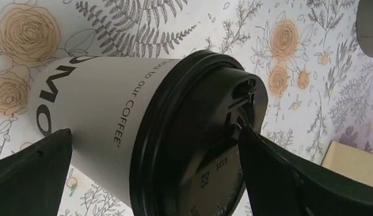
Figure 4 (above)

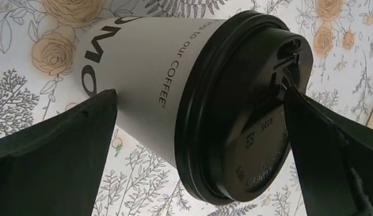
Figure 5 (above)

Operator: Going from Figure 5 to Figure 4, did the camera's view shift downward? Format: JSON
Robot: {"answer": "no"}
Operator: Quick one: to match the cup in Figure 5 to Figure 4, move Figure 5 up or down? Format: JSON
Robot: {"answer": "down"}
